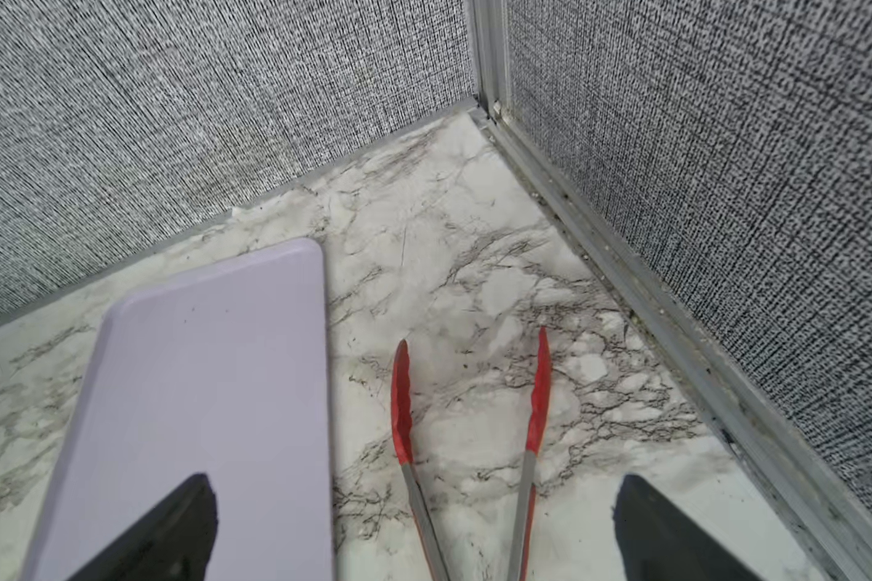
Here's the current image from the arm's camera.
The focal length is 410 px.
### Before grasping the flat lilac tray at (x=200, y=388), does the gripper need to go left?
[a] Yes
[b] No
[a] Yes

### How far must you still advance to be level with the flat lilac tray at (x=200, y=388)?
[a] 17.9 inches
[b] 10.0 inches
[c] 5.5 inches
[d] 32.2 inches
[b] 10.0 inches

